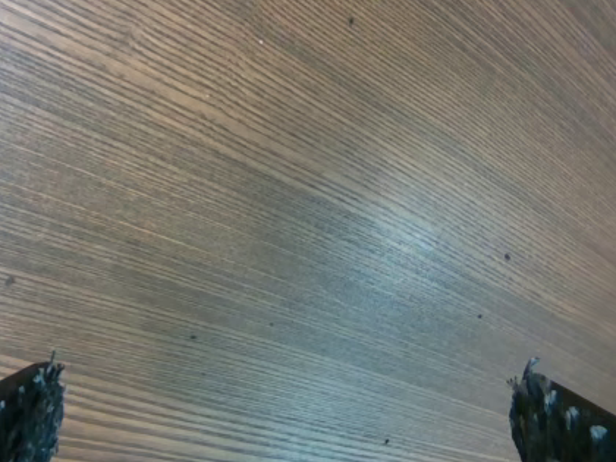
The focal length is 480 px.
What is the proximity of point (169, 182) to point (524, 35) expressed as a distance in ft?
0.67

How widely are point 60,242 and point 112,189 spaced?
1.21 inches

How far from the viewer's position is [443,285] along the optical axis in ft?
0.95

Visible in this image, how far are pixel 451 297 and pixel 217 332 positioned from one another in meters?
0.14

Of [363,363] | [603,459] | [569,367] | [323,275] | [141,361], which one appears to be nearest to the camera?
[603,459]

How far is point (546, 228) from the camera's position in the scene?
0.31 m

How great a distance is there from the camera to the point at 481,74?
0.835 feet

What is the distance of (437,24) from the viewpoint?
23.5cm

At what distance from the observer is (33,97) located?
0.580ft

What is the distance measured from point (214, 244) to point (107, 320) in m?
0.06

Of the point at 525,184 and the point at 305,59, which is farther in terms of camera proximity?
the point at 525,184

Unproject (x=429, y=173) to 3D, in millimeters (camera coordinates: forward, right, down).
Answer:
(261, 66, -31)

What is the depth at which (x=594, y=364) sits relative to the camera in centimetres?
38.0

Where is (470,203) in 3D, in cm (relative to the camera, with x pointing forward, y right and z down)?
(27.8, 9.4, -1.6)

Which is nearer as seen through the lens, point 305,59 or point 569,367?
point 305,59

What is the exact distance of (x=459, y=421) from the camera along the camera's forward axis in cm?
33.6

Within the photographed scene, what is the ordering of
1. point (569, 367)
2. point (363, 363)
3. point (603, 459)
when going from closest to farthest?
point (603, 459)
point (363, 363)
point (569, 367)

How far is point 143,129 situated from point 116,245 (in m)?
0.05

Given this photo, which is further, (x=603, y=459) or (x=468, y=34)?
(x=468, y=34)

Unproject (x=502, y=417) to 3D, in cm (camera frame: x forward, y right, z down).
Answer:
(35.3, 14.3, 13.7)

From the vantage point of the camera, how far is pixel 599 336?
1.217 feet

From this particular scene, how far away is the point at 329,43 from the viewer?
217mm

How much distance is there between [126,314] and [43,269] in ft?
0.14
